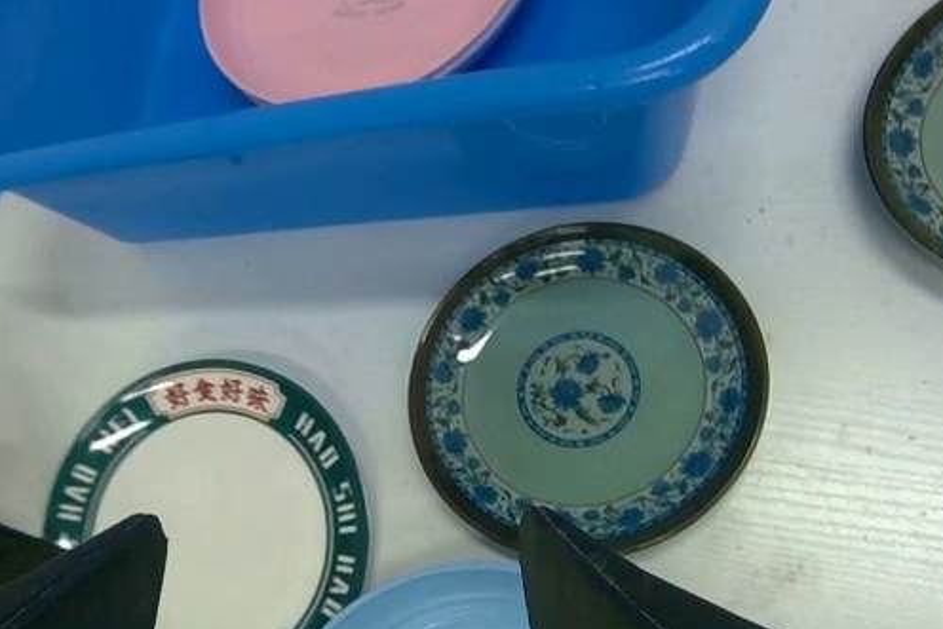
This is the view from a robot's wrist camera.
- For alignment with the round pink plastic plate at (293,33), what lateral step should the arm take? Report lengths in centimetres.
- Something like 3.5 cm to the left.
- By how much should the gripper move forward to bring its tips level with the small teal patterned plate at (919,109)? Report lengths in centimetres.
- Roughly 21.1 cm.
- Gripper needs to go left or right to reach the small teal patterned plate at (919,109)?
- Right, that's it.
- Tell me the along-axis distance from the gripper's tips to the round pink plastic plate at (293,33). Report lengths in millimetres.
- The round pink plastic plate at (293,33): 373 mm.
